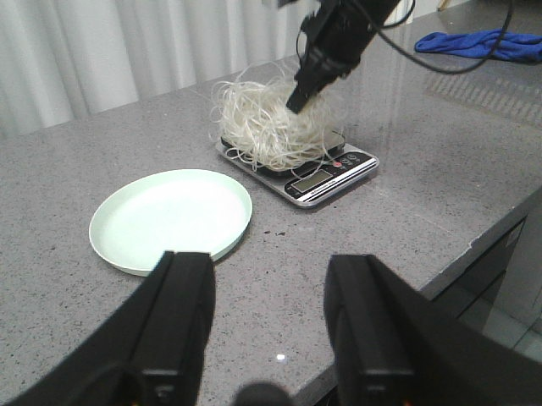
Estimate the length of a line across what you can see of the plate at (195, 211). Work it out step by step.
True span ≈ 18.0 cm
Edge pixels: (90, 237), (250, 202)
Apparent span = √((250 − 90)² + (237 − 202)²) = 164 px
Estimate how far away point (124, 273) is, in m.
0.433
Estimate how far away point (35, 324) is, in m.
0.386
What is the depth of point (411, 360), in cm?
7.9
